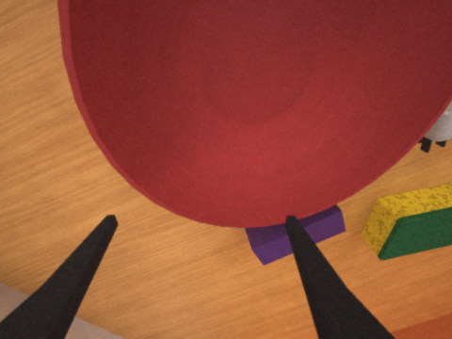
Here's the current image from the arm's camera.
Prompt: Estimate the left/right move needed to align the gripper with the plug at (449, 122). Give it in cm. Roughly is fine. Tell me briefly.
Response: 17 centimeters right to line up with the plug at (449, 122).

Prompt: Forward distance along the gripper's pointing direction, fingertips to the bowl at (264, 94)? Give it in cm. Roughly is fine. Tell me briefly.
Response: About 8 centimeters along the axis.

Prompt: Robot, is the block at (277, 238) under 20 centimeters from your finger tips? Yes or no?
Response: Yes.

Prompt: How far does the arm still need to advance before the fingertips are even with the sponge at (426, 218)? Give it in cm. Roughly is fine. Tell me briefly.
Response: Still 7 centimeters.

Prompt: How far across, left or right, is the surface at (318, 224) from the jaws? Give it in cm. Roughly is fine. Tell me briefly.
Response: For the surface at (318, 224): 10 centimeters right.

